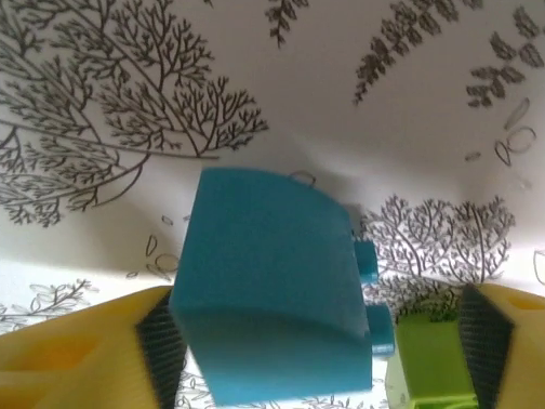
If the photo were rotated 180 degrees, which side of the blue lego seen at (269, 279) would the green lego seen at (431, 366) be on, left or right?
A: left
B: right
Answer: A
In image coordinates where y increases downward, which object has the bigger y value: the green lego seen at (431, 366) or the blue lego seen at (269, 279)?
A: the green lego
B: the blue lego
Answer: A
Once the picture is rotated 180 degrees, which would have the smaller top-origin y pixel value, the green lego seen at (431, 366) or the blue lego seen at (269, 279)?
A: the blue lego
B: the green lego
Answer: B
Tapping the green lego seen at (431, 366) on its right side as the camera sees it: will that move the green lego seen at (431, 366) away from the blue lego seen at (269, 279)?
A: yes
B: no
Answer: B
